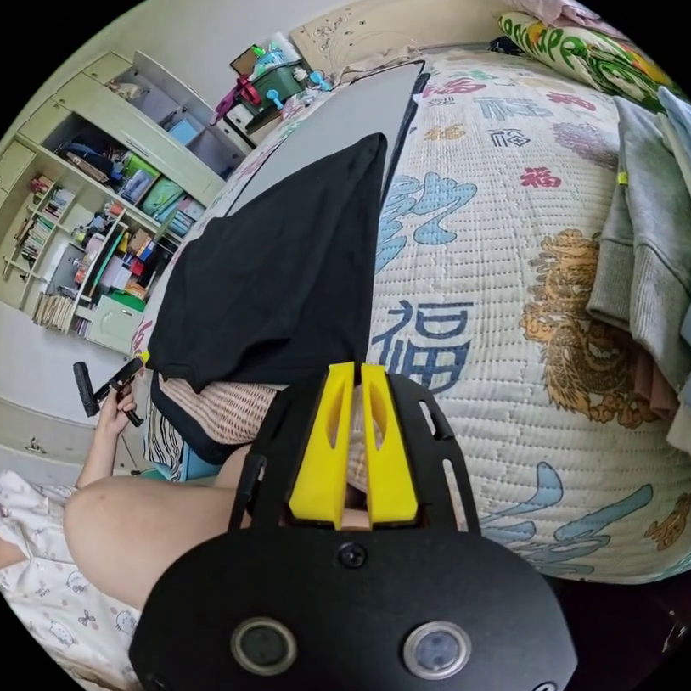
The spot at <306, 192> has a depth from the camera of 42 centimeters.
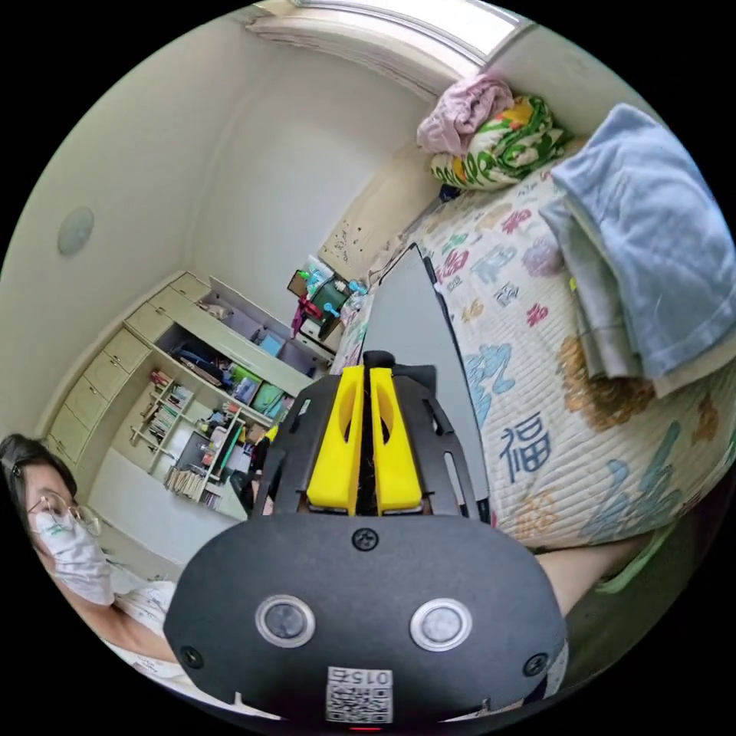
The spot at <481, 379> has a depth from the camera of 49 centimeters.
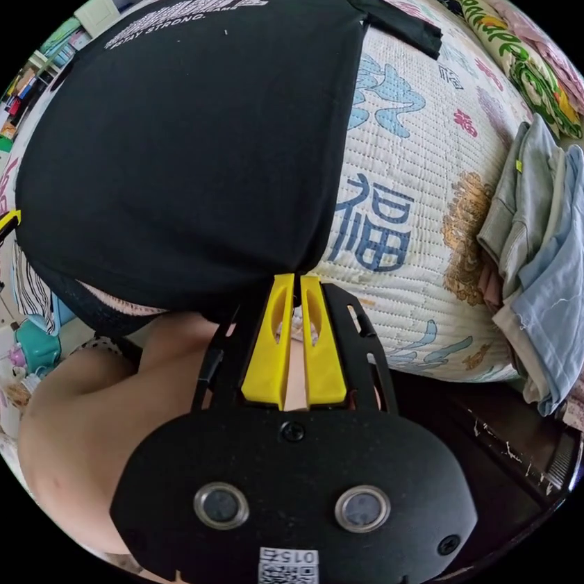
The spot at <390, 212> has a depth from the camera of 21 centimeters.
